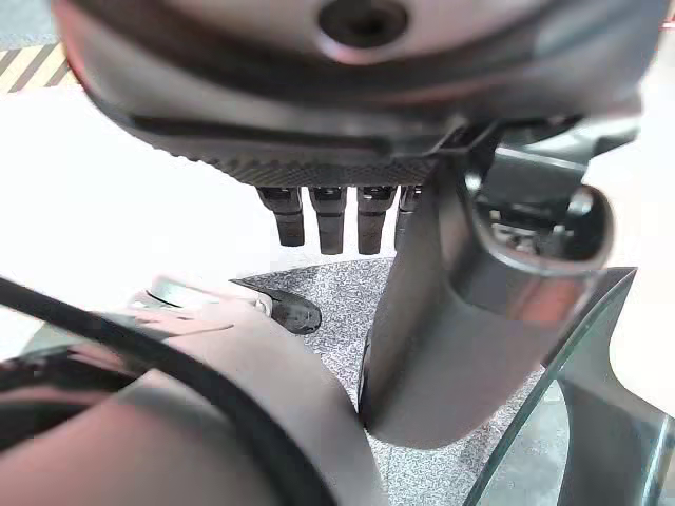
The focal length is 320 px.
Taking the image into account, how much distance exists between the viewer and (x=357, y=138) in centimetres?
6.6

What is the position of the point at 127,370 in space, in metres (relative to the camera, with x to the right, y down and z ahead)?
(-0.082, 0.037, 0.115)

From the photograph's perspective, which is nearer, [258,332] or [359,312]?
[258,332]

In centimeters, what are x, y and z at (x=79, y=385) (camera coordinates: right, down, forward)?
(-9.2, 3.9, 10.6)

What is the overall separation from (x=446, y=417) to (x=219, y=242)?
2.008ft

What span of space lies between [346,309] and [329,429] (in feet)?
2.175

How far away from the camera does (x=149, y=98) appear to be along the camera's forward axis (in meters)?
0.061

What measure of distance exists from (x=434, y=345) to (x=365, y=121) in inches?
2.19

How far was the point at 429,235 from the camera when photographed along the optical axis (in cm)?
7.4

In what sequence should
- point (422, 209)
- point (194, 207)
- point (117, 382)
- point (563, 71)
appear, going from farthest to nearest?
point (194, 207)
point (117, 382)
point (422, 209)
point (563, 71)

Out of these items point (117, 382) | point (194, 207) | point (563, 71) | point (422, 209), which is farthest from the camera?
point (194, 207)

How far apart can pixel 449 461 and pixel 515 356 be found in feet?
2.359

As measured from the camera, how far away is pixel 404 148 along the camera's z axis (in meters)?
0.068

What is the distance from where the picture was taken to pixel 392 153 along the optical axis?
6.9cm

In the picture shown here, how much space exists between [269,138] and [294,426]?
74mm

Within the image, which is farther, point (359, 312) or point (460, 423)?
point (359, 312)

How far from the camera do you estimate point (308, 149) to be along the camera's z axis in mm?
69

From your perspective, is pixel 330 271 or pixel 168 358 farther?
pixel 330 271

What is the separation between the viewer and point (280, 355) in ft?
0.354

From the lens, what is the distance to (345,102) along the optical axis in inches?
2.39

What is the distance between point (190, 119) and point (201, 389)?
0.065 m

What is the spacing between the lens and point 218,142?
2.70 inches

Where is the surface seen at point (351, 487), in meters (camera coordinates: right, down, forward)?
(-0.001, 0.059, 0.086)
